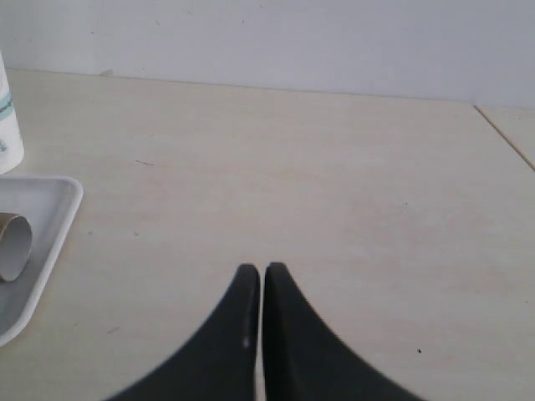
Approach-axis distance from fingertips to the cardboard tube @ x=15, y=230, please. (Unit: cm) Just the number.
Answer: 16.8
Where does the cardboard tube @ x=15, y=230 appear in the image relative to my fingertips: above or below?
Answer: above
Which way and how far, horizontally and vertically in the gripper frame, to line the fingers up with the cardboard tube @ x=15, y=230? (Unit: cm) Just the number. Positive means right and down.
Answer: (-17.7, 6.3)
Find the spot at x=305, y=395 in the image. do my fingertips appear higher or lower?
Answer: higher
